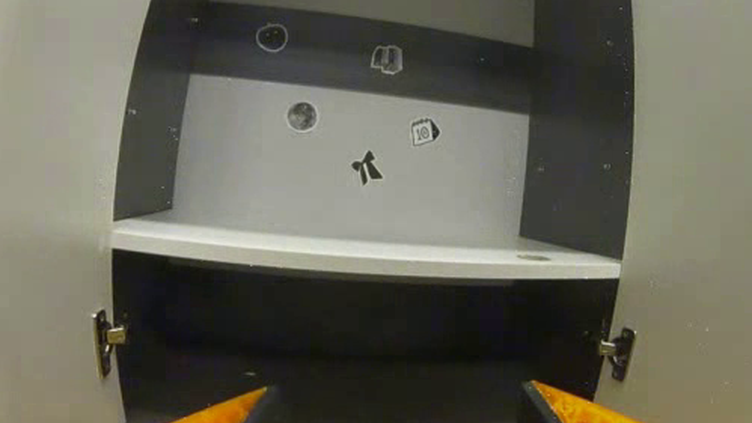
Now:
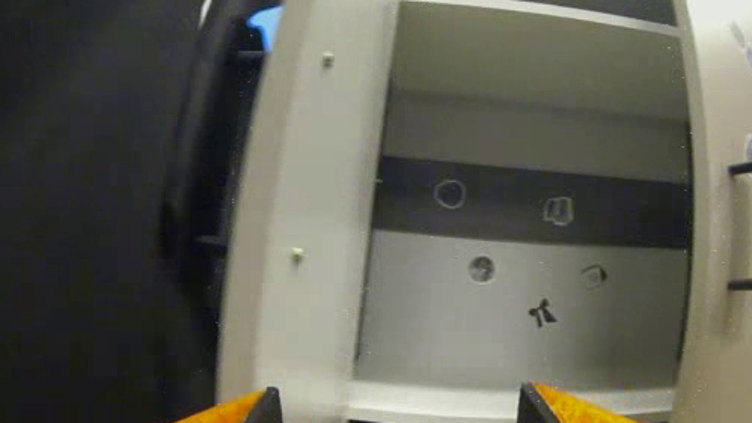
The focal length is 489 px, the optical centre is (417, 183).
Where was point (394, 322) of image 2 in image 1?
[206, 166]
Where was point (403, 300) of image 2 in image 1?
[218, 147]
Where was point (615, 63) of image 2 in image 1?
out of view
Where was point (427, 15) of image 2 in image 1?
out of view
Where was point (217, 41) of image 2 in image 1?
out of view
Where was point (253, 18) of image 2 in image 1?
out of view
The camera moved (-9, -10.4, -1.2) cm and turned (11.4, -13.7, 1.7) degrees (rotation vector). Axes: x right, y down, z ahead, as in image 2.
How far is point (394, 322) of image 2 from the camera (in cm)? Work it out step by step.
In image 1: (206, 166)
Lens distortion: too large to triangulate
Estimated depth ≈ 64.2 cm
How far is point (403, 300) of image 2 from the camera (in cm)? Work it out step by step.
In image 1: (218, 147)
Lens distortion: too large to triangulate
Estimated depth ≈ 64.7 cm
